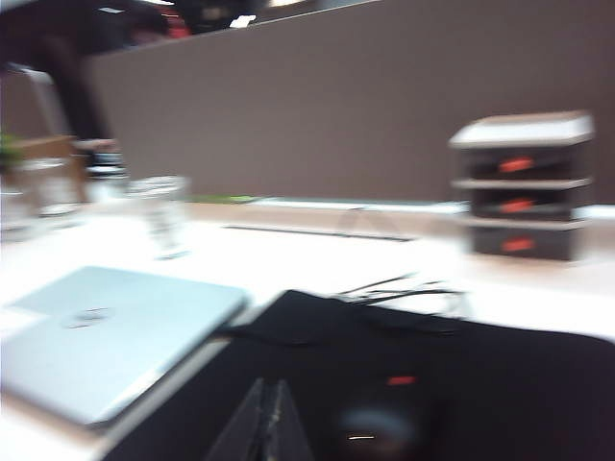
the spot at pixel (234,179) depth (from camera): 951 mm
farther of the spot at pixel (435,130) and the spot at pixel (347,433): the spot at pixel (435,130)
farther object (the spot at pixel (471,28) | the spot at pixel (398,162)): the spot at pixel (398,162)
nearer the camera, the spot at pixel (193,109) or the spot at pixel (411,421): the spot at pixel (411,421)
